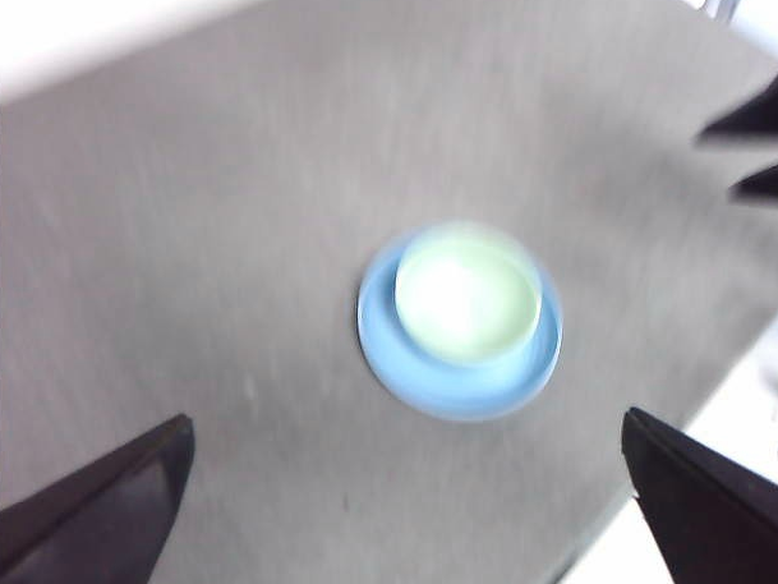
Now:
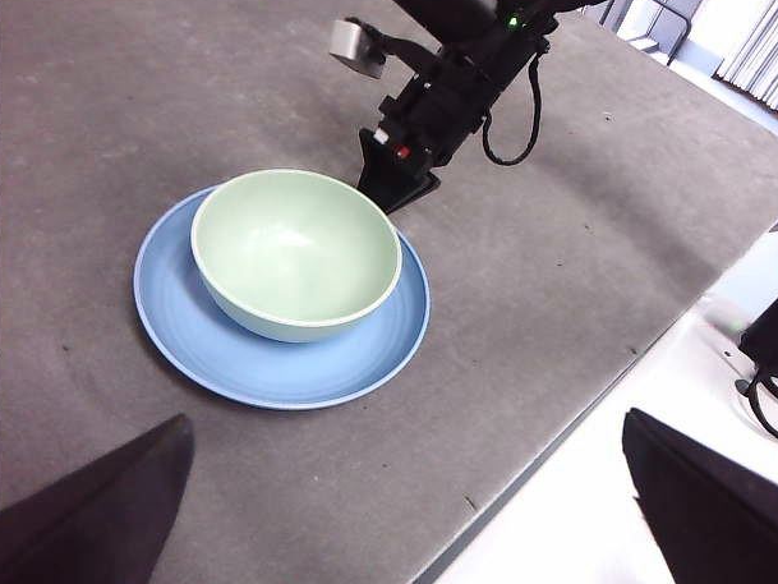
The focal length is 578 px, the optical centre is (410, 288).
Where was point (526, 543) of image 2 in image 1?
out of view
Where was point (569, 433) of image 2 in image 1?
[611, 512]
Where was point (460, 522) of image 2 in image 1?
out of view
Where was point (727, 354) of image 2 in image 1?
[774, 412]
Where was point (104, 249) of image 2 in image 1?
[218, 369]
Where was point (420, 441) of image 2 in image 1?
[481, 531]
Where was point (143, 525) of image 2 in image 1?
on the gripper
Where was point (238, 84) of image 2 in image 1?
[306, 161]
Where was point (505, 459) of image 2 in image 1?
[553, 543]
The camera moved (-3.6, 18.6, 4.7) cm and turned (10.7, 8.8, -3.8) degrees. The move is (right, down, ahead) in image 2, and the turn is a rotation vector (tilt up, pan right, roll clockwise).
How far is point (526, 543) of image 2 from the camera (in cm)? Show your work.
Match in image 1: out of view, so can't triangulate
Depth ~ 36.5 cm
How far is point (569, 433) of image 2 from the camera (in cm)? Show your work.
Match in image 1: (611, 512)
Lens distortion: small
With the camera's turn undone = (611, 512) rotated by (-10.7, -8.8, 3.8) degrees = (511, 646)
Parallax in y = 646 - 433 = 213 px
Pixels from centre = 646 - 288 = 358 px
Depth = (focal length * move down - pixels from centre * move ahead) / parallax = (578 * 18.6 - 358 * 4.7) / 213 = (10750.8 - 1682.6) / 213 = 9068.2 / 213 = 42.6 cm
